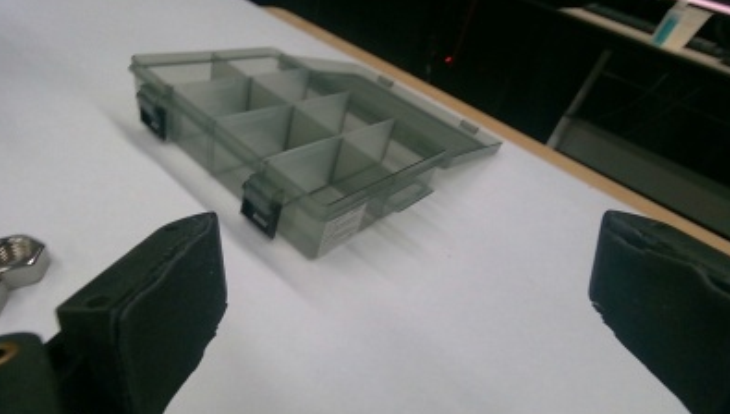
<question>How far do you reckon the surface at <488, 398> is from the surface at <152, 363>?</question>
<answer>17.2 cm</answer>
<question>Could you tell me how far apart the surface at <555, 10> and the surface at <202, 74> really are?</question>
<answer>122.1 cm</answer>
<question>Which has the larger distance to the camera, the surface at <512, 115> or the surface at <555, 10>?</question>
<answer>The surface at <512, 115></answer>
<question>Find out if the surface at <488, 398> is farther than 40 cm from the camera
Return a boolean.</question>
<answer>False</answer>
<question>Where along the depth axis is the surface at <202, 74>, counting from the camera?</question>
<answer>31.6 cm</answer>
